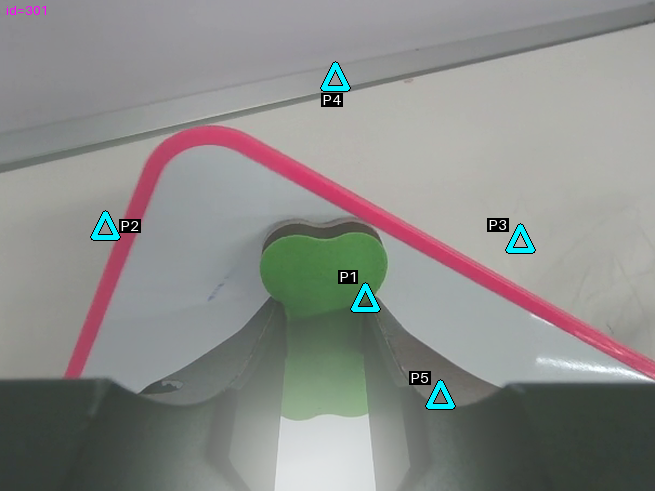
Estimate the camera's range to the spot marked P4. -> The camera is 36.3 centimetres from the spot marked P4.
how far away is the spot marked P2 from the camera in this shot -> About 29.0 centimetres.
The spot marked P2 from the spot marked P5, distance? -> Approximately 28.1 centimetres.
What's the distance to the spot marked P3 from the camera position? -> I'd say 38.6 centimetres.
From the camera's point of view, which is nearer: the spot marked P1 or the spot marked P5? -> The spot marked P5 is closer.
